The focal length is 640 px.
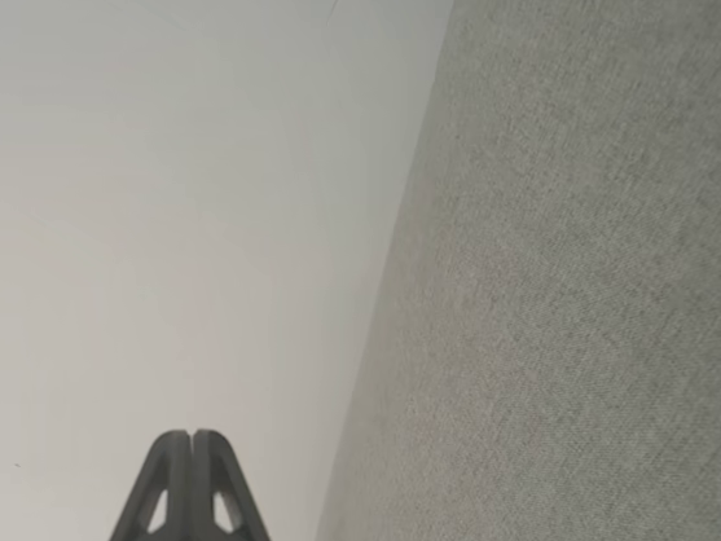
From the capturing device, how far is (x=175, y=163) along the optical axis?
529mm

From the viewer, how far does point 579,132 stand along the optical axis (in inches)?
8.83

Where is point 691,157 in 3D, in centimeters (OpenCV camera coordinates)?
(7.7, -2.6, 18.0)

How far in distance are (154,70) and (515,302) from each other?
379 millimetres

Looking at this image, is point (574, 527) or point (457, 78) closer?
point (574, 527)

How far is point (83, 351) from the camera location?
0.551m

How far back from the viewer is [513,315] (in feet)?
0.824

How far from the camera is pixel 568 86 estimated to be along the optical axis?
23.2cm

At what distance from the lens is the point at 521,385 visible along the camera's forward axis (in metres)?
0.243

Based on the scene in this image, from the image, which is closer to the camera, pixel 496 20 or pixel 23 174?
pixel 496 20

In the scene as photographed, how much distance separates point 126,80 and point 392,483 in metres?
0.369

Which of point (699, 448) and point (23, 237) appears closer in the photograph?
point (699, 448)

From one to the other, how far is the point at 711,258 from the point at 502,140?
11.1 cm

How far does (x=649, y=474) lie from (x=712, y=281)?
0.172 ft

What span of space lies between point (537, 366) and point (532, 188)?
62mm

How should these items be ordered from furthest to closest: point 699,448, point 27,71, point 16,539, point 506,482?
point 16,539
point 27,71
point 506,482
point 699,448

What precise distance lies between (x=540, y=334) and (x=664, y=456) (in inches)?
2.47

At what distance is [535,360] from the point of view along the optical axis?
0.777 feet

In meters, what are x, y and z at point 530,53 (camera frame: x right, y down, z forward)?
(0.057, -0.076, 0.256)

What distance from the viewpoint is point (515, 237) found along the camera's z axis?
25.4 centimetres

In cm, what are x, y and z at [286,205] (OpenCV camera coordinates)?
(-6.5, -5.7, 57.4)

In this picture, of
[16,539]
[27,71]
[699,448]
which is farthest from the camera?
[16,539]

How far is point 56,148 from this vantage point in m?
0.493
